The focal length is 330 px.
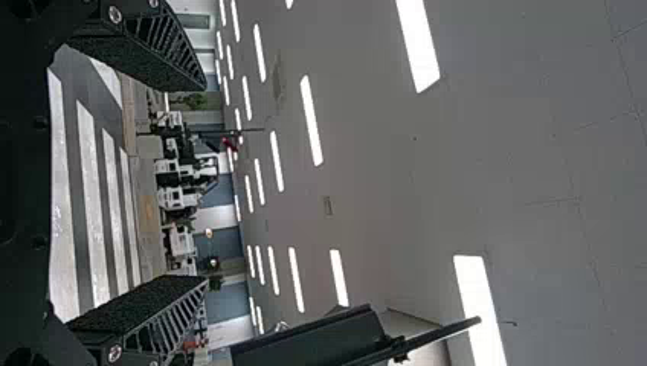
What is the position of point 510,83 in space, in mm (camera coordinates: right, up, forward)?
(939, 510, 1703)

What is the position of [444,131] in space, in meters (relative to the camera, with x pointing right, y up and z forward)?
(0.779, 0.334, 2.222)

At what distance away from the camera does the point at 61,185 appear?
9.491 ft

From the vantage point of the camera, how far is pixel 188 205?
9.309 m

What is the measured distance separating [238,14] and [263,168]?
4278 millimetres

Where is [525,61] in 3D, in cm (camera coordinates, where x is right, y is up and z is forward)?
(96.4, 58.8, 161.0)

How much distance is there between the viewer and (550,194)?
1.577 m

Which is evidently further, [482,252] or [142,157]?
[142,157]

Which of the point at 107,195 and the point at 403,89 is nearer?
the point at 403,89

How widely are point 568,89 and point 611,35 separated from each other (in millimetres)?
234

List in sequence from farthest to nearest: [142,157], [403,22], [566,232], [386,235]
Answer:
1. [142,157]
2. [386,235]
3. [403,22]
4. [566,232]

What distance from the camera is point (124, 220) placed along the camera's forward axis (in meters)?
4.962

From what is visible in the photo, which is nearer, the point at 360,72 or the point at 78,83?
the point at 360,72

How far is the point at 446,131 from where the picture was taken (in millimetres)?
2211

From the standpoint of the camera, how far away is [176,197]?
8.719 metres

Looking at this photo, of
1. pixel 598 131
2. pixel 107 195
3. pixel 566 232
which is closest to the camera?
pixel 598 131

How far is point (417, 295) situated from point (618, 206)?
67.84 inches

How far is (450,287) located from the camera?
7.703 feet

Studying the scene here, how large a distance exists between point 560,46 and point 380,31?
1625mm

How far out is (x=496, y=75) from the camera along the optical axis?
1.778 m

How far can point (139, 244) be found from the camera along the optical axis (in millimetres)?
5751

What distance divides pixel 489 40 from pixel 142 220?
632.2 cm

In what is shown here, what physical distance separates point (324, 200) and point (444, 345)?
244.7 centimetres
